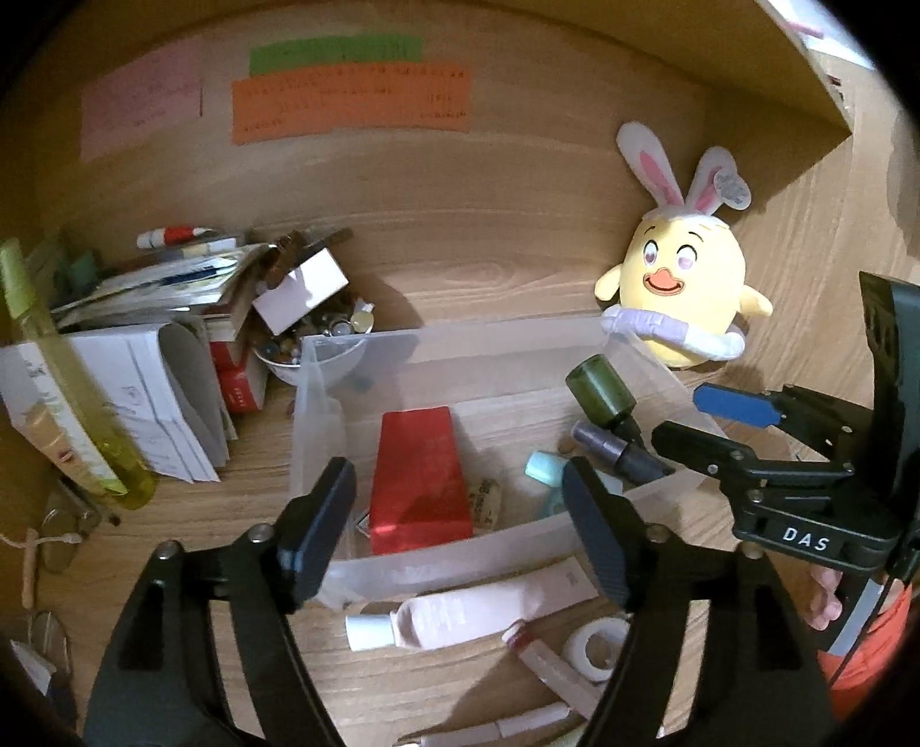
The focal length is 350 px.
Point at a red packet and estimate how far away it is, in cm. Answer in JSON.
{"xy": [420, 507], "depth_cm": 18.3}
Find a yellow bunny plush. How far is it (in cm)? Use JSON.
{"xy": [678, 281], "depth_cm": 29.9}
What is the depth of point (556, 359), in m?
0.303
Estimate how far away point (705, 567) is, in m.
0.057
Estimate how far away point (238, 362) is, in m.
0.234
